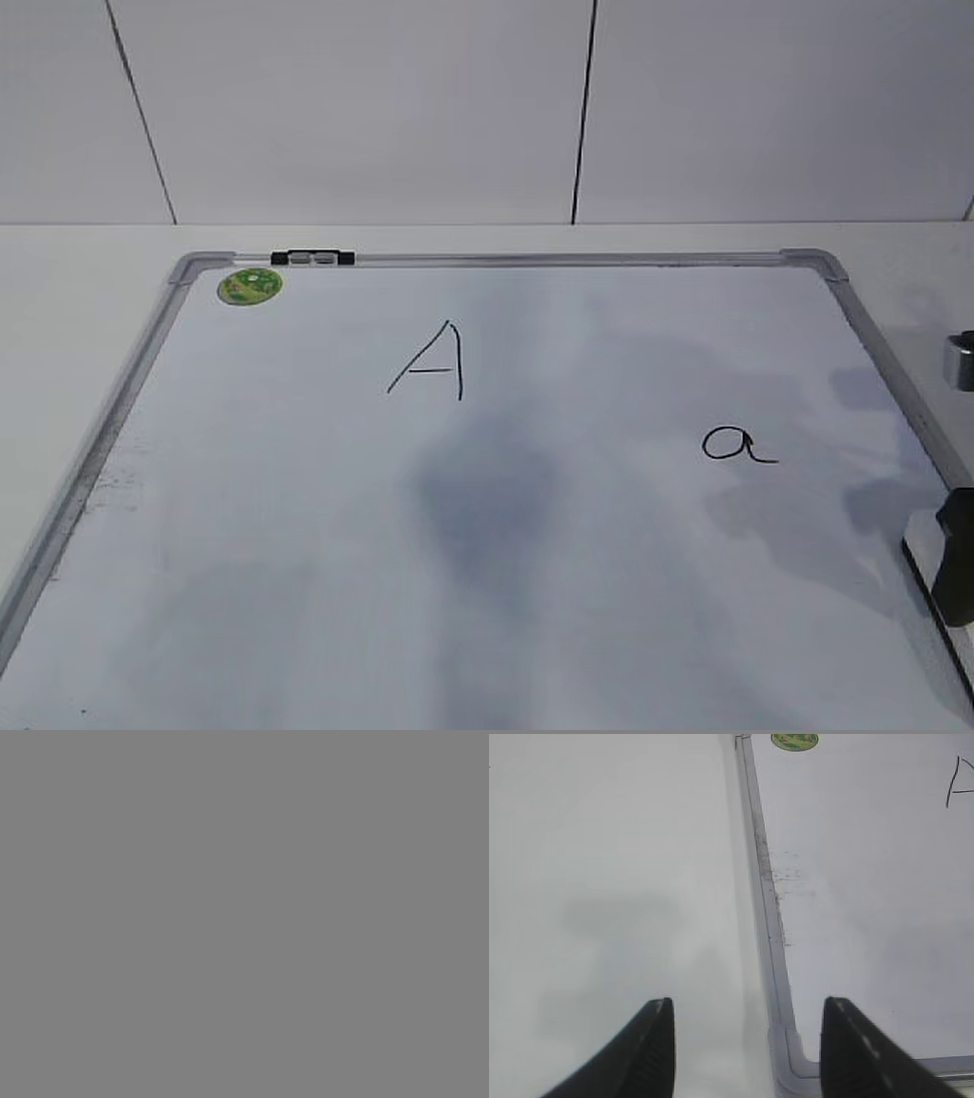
the tabletop at 578,886 z-depth ... 41 centimeters
point-to-point distance the tabletop at 578,886–the table at 578,839 ... 6 centimeters
pixel 898,969 vs the table at 578,839 farther ... The table at 578,839
pixel 595,756 depth from viewpoint ... 52 centimeters
pixel 639,1000 camera depth ... 34 centimeters
pixel 757,942 distance from viewpoint ... 37 centimeters
pixel 741,805 camera depth ... 47 centimeters
